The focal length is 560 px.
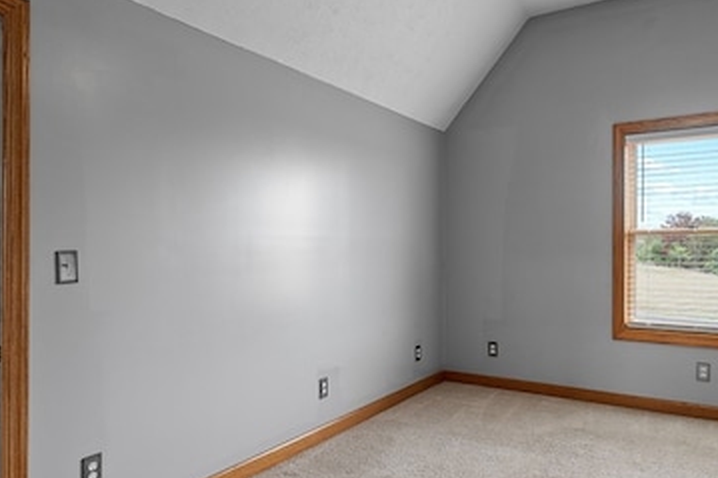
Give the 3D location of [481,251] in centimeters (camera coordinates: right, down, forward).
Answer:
(107, 10, 495)

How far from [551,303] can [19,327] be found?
3835 mm

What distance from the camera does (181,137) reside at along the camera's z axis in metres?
2.66

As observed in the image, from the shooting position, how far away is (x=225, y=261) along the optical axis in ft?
9.55

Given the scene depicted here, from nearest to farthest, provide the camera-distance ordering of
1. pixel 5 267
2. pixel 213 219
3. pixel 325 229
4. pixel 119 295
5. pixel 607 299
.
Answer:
pixel 5 267 → pixel 119 295 → pixel 213 219 → pixel 325 229 → pixel 607 299

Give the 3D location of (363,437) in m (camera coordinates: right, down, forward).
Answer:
(0.02, 1.29, 3.66)

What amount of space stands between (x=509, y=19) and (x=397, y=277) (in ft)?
7.44

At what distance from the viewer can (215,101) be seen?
9.34 feet

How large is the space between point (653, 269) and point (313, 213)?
2672 millimetres

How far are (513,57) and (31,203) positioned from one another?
400 cm

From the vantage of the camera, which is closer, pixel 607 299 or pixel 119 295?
pixel 119 295

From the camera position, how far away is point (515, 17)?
4.58 m

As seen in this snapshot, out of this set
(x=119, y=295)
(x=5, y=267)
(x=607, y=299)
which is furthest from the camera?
(x=607, y=299)

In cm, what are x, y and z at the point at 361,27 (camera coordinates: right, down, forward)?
(1, -132, 348)

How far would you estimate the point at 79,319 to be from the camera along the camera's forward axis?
2.22 m

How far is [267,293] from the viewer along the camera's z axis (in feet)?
10.5

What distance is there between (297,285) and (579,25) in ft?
10.3

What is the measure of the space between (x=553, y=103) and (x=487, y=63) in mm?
652

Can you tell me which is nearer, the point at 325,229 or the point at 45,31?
the point at 45,31

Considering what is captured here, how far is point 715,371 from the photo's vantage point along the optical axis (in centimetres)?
403

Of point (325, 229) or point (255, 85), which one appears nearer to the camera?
point (255, 85)

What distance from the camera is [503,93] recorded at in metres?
4.86

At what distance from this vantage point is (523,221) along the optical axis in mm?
4751
